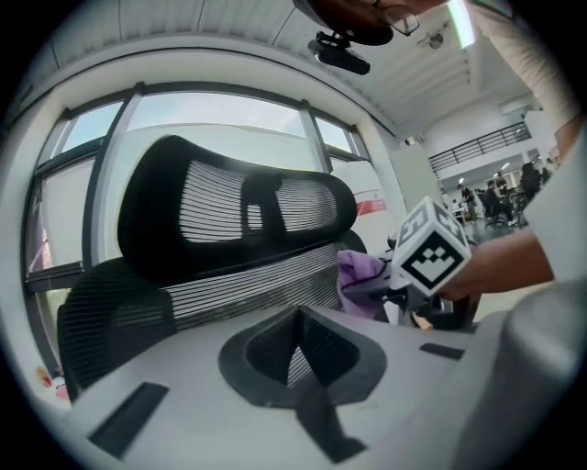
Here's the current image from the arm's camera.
Quick one: point (283, 148) or point (366, 147), which is farther out from the camera? point (366, 147)
Quick one: point (306, 188) or point (414, 255), which is farther out from the camera? point (306, 188)
Quick one: point (296, 111) or point (226, 142), which is farther out from the camera? point (296, 111)
Tell me the distance between the camera and point (383, 188). [cm] Leave out the unit. 150.9
What's the length of the vector from point (366, 147) to point (306, 188), in cm? Leave out the unit. 197.6
